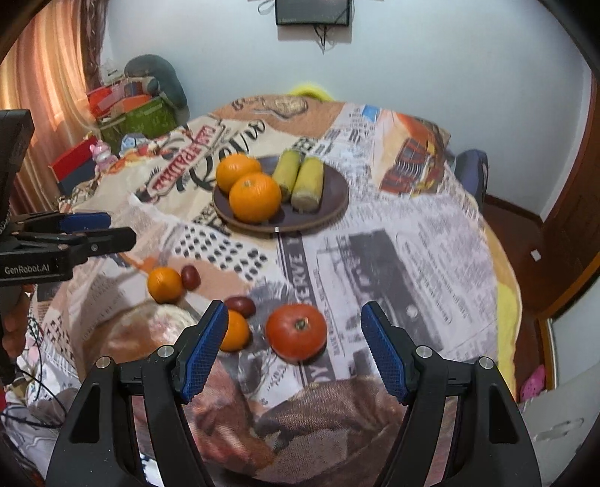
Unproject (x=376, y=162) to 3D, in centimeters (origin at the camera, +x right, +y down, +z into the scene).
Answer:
(16.0, -16.4, 40.3)

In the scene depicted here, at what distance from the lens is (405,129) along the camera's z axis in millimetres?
464

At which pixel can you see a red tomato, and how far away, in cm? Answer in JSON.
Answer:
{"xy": [296, 332], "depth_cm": 16.3}

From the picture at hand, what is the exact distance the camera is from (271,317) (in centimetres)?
17.6

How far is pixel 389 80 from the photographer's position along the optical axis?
0.97 metres

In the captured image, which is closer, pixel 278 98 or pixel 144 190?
pixel 144 190

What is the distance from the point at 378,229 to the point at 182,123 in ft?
5.79

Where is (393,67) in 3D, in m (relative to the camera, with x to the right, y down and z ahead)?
(0.554, -0.999, 0.898)

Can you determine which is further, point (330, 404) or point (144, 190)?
point (144, 190)

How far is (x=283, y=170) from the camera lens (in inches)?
12.47

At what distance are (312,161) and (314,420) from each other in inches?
12.95

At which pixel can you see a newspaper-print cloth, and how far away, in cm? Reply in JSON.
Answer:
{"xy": [413, 244], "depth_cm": 26.9}

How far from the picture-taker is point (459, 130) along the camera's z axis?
102.4cm

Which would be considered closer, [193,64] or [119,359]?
[119,359]

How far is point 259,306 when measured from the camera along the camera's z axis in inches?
8.36

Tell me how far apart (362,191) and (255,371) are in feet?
0.95

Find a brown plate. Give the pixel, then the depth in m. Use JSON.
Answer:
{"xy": [334, 195], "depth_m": 0.316}

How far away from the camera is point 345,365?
0.18m

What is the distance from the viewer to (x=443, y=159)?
1.493ft

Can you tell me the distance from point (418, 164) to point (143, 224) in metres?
0.51
